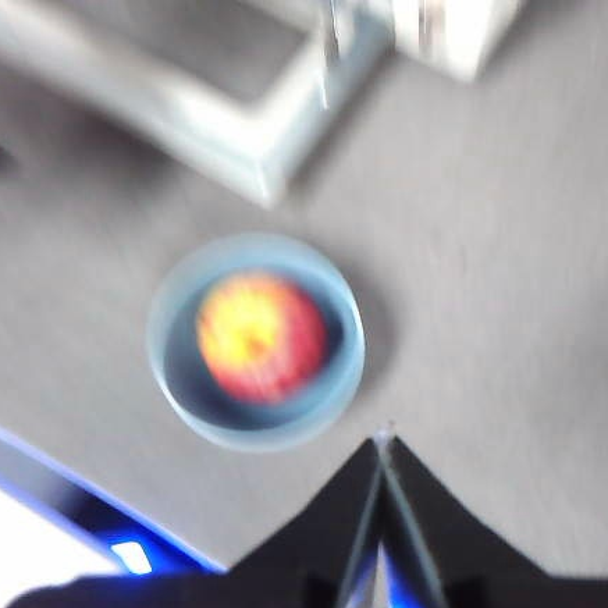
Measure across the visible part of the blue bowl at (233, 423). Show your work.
True span ≈ 12.2 cm
Opposite edges: (162, 390), (352, 295)
Span in pixels = √((352 − 162)² + (390 − 295)²) = 212 px
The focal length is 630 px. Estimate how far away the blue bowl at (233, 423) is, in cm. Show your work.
Depth = focal length × true span ÷ span in pixels = 630 × 12.2 ÷ 212 = 36.3 cm
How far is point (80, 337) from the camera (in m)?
0.42
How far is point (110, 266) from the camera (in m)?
0.43
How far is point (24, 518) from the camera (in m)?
0.39
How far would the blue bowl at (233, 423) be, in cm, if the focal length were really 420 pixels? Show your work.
Depth = focal length × true span ÷ span in pixels = 420 × 12.2 ÷ 212 = 24.2 cm
